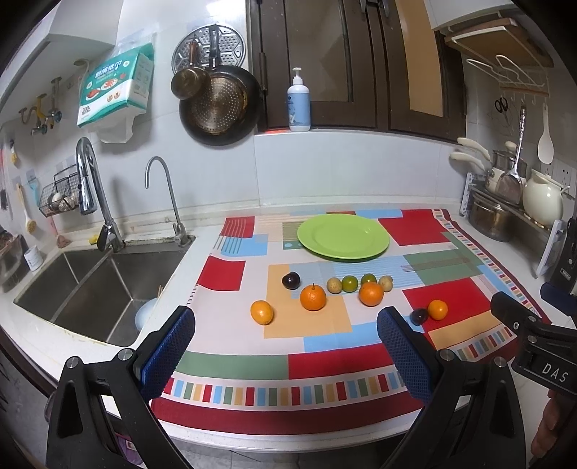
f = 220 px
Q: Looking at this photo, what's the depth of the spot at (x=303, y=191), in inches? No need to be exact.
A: 24 inches
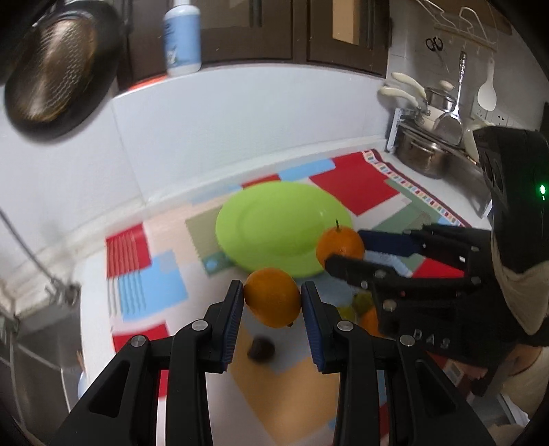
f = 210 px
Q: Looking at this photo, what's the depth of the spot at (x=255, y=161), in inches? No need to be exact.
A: 16 inches
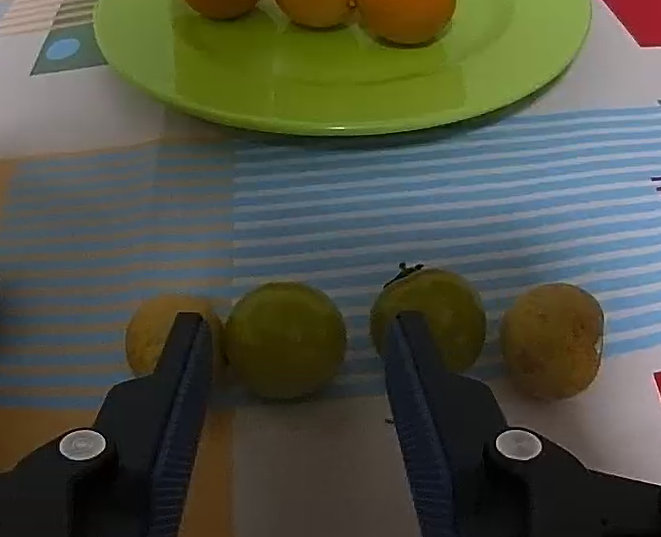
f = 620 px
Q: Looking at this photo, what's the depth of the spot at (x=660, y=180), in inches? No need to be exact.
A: 8 inches
